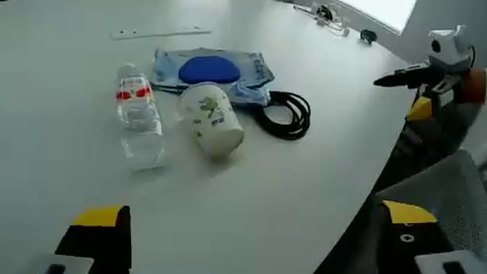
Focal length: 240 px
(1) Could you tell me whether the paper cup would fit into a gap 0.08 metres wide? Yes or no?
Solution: yes
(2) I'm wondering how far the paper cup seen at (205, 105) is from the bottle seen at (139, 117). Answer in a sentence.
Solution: I'd say 0.082 metres.
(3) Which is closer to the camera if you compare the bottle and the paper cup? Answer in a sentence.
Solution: The bottle is nearer.
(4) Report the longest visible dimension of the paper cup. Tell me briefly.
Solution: close to 0.097 metres
